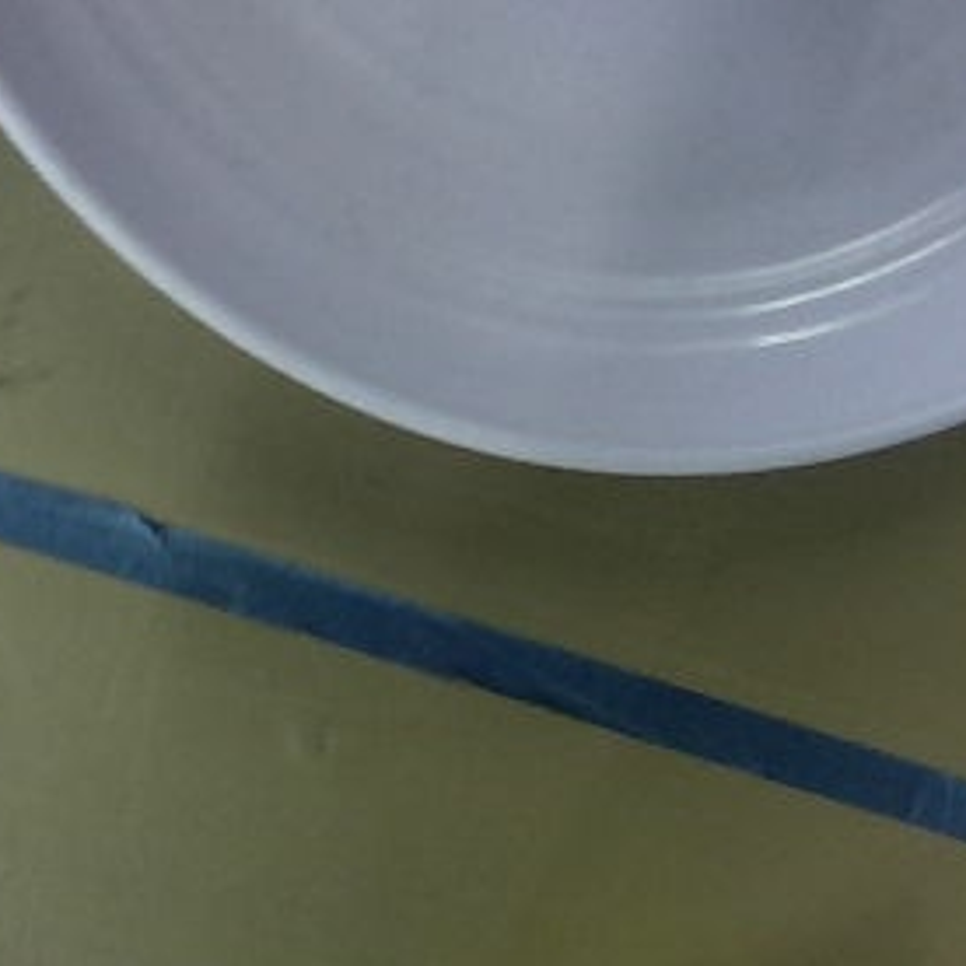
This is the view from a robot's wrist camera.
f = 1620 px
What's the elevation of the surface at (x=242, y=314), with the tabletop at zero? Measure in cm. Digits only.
2.4
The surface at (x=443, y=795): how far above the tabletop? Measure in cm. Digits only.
0.0
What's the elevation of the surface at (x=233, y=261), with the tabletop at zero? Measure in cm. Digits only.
1.9
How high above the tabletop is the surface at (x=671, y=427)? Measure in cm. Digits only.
2.2
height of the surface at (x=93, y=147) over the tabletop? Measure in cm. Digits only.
2.0
